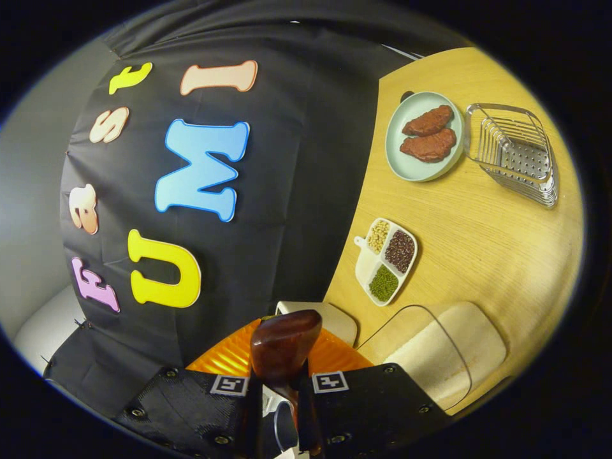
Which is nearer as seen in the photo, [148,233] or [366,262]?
[366,262]

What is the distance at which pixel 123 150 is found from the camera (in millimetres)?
487

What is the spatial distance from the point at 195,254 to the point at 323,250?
42.8cm

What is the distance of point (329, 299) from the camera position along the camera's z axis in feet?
1.935

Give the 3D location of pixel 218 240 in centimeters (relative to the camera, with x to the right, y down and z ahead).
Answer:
(-27.6, 3.8, 61.4)

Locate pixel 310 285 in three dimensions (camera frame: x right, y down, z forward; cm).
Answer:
(2.0, 21.9, 69.0)

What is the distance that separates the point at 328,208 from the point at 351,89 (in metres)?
0.462

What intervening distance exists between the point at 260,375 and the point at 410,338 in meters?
0.284

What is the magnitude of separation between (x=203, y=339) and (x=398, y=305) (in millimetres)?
789

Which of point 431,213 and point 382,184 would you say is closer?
point 431,213

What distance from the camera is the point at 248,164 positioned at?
0.567m

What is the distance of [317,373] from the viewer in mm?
65

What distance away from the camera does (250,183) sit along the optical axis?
1.914ft

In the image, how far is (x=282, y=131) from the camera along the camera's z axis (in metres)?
0.546

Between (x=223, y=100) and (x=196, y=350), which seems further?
(x=196, y=350)

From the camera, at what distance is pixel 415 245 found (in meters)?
0.297

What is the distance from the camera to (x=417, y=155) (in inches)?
12.02
